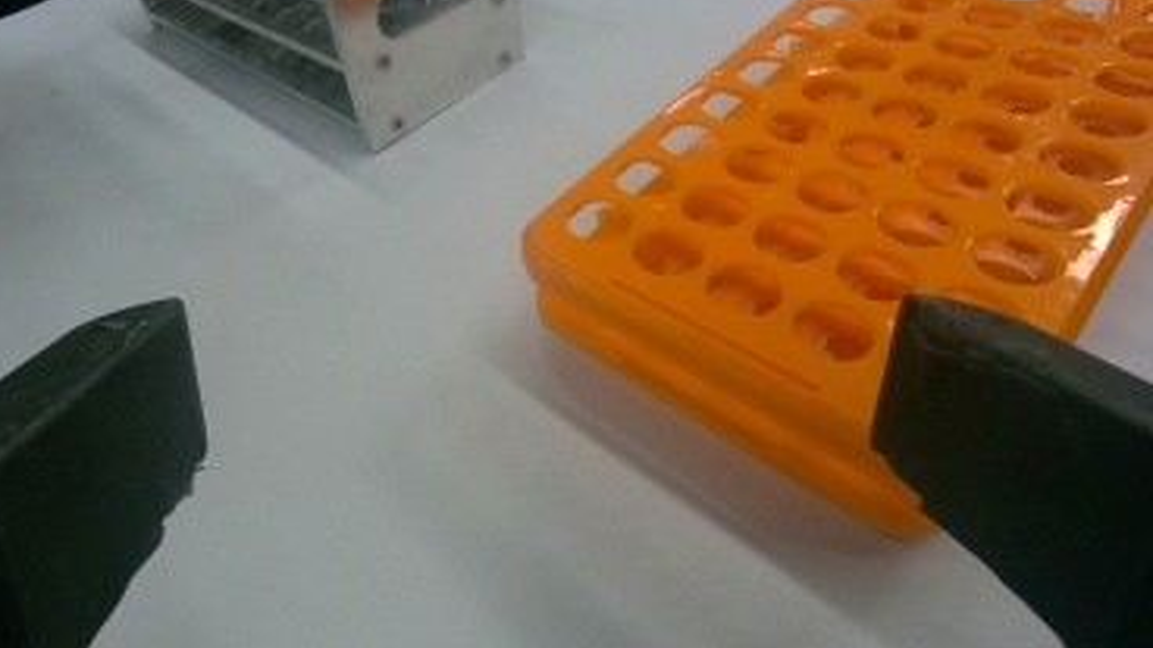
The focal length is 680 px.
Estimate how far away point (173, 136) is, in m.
0.349
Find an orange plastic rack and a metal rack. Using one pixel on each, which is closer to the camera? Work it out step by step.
Orange plastic rack: pixel (907, 151), depth ~ 19.1 cm
Metal rack: pixel (374, 32), depth ~ 28.1 cm
Comparison: 19.1 < 28.1
Answer: orange plastic rack
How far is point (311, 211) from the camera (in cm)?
29.2
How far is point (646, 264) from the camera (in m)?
0.184
